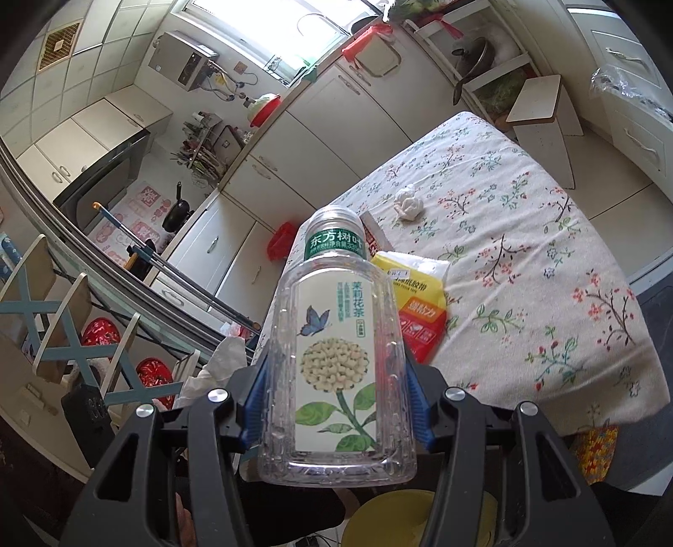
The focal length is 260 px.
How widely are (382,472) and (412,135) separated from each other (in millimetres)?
1385

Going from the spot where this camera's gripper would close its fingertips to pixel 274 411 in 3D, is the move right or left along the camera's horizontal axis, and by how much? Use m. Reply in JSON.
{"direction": "left", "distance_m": 0.023}

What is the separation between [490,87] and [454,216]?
0.932 meters

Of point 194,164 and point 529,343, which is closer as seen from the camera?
point 529,343

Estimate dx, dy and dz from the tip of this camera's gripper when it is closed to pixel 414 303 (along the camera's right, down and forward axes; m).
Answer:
(0.065, -0.018, 0.085)

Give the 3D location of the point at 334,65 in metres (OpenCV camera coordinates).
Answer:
(-0.010, -1.019, 0.905)

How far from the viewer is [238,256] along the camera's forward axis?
4.963ft

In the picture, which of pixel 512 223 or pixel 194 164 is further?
pixel 194 164

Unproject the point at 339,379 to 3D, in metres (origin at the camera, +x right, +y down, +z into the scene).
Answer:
(0.001, 0.034, 0.086)

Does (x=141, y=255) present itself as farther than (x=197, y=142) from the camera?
No

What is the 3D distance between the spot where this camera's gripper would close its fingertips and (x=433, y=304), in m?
0.112

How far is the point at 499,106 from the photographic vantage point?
2.306 ft

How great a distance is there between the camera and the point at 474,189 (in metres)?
0.258

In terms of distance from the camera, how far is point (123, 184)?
1408 millimetres

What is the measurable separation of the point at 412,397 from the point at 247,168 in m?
1.637

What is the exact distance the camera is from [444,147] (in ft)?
1.186

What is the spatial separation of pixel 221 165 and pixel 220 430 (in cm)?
219.7

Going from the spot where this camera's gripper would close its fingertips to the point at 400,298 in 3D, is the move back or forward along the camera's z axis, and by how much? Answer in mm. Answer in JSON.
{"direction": "forward", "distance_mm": 94}

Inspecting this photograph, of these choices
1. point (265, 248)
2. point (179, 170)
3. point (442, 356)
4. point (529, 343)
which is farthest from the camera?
point (179, 170)

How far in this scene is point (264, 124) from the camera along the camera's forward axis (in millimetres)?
1199

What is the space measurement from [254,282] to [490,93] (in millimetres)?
1591

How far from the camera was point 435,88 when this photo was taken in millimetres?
900

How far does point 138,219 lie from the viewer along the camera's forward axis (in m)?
1.528

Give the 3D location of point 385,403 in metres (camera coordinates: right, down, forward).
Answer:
(0.017, 0.043, 0.083)

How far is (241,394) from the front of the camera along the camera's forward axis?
0.264ft

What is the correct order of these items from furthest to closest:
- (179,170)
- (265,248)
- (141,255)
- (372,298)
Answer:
(179,170) > (265,248) > (141,255) > (372,298)

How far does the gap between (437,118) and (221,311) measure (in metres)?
1.305
